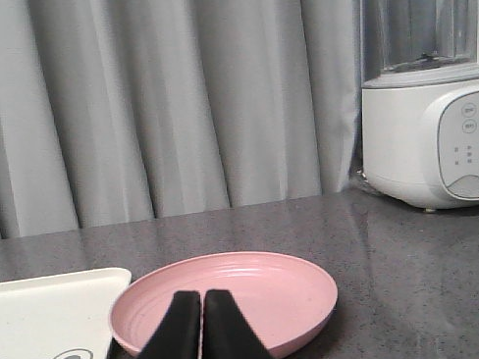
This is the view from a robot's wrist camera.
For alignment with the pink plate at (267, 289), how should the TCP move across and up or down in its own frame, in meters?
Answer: right: 0.065m / down: 0.173m
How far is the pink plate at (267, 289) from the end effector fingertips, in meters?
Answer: around 0.355m
